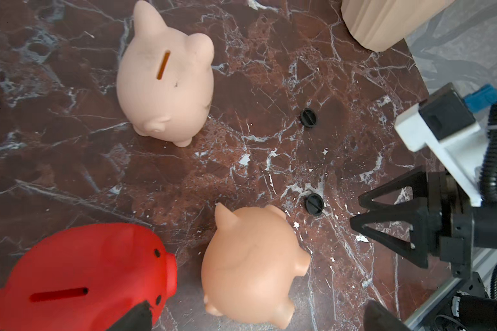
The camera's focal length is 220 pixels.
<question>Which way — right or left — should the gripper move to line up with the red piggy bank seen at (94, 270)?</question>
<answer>left</answer>
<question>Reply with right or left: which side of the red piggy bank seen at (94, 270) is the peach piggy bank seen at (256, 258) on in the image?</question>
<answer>right</answer>
